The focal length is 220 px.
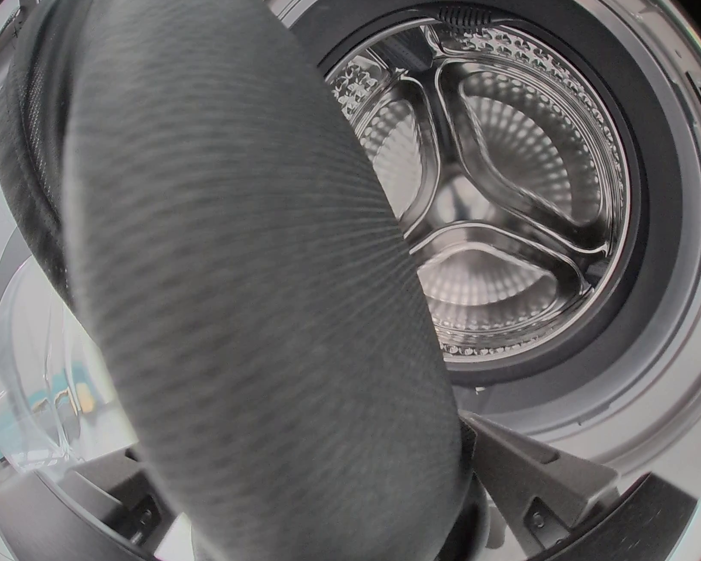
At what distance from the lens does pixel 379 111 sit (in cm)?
36.9

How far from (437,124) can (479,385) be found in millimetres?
388

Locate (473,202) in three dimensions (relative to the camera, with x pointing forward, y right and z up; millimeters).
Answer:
(325, 196, 125)

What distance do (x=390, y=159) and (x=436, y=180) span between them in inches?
3.98

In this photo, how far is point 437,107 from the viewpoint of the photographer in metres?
0.316

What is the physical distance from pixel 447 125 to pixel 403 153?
0.092 meters

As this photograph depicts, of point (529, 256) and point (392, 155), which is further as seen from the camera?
point (392, 155)

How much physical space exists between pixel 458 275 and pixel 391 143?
271 mm

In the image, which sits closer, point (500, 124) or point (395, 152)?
point (500, 124)

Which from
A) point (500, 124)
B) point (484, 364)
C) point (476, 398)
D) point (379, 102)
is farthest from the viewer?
point (379, 102)

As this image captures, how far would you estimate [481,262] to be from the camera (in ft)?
1.166

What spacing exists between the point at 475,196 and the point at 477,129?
0.372 feet

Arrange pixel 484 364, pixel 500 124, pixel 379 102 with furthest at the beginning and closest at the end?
1. pixel 379 102
2. pixel 500 124
3. pixel 484 364

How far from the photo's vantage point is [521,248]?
1.010 feet

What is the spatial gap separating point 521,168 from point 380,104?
27.0cm

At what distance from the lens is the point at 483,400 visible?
5.25 inches

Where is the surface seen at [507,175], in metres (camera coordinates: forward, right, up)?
(0.291, 0.243, 0.165)

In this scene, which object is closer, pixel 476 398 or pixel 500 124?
pixel 476 398

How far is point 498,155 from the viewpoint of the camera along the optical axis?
0.293 metres

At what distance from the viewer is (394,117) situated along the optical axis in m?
0.364

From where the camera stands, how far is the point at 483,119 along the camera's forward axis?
0.957 ft

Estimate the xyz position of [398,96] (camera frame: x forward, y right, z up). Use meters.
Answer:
(0.346, 0.092, 0.342)

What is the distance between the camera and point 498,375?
14.9 cm
